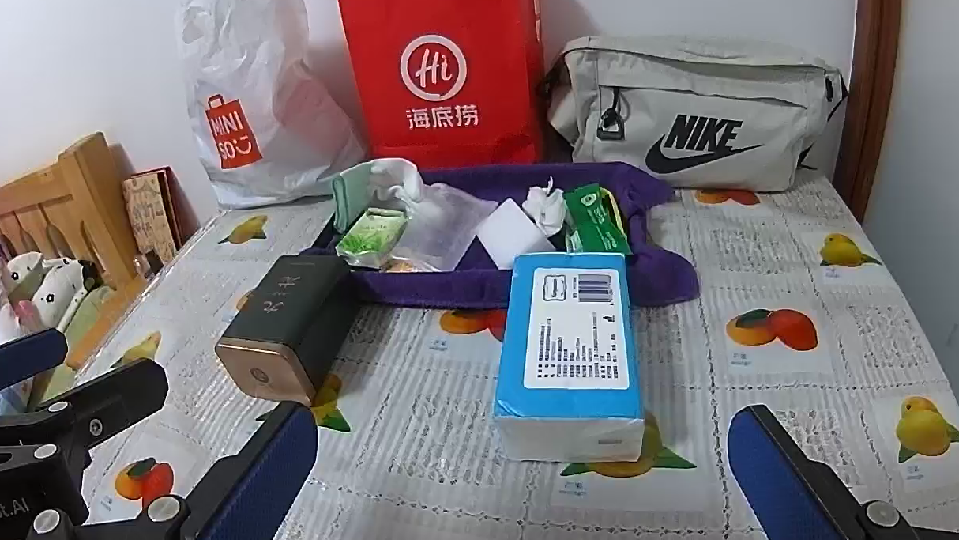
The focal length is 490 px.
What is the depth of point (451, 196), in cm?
52.1
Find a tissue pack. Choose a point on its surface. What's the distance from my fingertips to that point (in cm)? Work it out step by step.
Where the fingertips would meet: at (528, 400), depth ≈ 12.9 cm
Tissue pack: at (568, 390), depth ≈ 28.4 cm
Forward = object depth - fingertip depth = 28.4 - 12.9 = 15.5 cm
Right of the fingertips ≈ 2.5 cm
Down from the fingertips ≈ 3.8 cm
Distance = sqrt(forward^2 + right^2 + down^2) = sqrt(15.5^2 + 2.5^2 + 3.8^2) = 16.2 cm
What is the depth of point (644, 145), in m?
0.553
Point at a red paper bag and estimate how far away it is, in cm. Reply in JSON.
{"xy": [445, 47], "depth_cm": 53.3}
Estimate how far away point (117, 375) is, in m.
0.111
